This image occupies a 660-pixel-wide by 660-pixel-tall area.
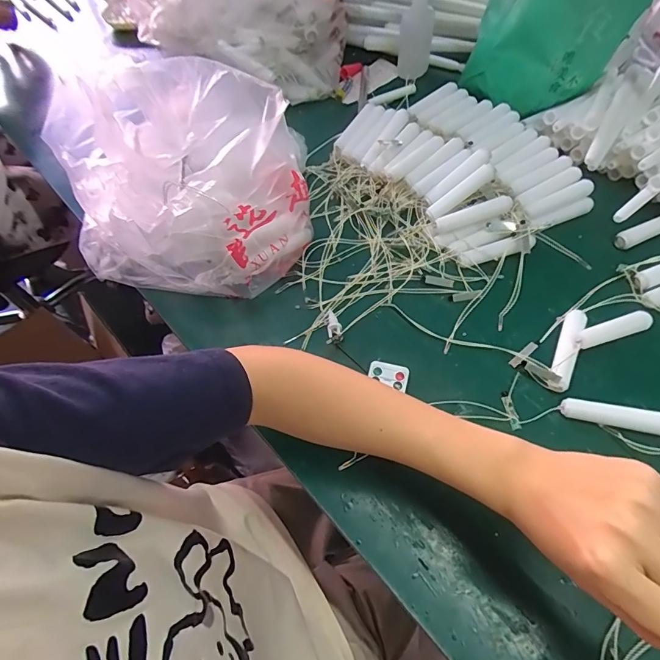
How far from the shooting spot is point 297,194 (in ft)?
1.446

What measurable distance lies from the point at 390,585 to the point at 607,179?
54.8 centimetres

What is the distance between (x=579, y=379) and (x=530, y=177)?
10.19 inches

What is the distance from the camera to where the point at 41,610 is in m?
0.199

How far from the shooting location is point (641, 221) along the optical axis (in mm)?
490

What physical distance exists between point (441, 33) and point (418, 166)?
34.0 cm

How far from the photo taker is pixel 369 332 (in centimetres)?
44.1

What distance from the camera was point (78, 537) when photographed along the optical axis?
0.241 m

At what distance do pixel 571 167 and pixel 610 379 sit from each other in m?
0.269

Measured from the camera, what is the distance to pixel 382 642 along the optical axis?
51.2 cm

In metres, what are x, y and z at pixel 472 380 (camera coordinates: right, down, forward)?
(0.139, 0.049, 0.409)

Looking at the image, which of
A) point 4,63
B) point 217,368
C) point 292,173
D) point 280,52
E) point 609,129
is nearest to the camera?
point 217,368

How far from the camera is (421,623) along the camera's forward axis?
1.025ft

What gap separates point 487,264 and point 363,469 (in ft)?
0.879

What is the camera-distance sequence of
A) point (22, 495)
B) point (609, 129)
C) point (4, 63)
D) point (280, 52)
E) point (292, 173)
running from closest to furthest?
point (22, 495) → point (292, 173) → point (609, 129) → point (280, 52) → point (4, 63)

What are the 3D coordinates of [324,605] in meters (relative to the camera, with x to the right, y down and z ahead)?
(-0.007, 0.355, 0.538)

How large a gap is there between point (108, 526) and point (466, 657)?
26.6 cm

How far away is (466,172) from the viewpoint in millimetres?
490

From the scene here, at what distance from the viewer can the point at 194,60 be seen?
41.6 cm

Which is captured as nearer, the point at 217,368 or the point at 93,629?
the point at 93,629

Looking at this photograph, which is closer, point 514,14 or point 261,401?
point 261,401

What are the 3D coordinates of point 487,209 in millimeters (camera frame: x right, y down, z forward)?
(182, -139, 481)

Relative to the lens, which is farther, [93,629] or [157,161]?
[157,161]
